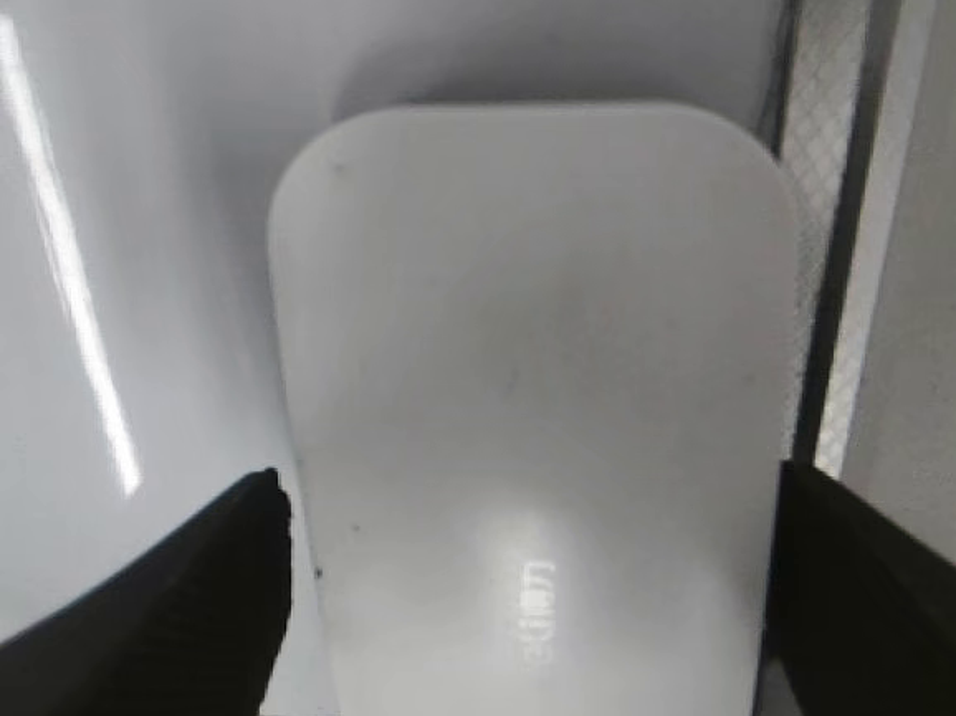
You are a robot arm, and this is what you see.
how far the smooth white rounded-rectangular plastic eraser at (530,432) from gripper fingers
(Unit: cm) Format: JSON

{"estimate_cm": 2.3}

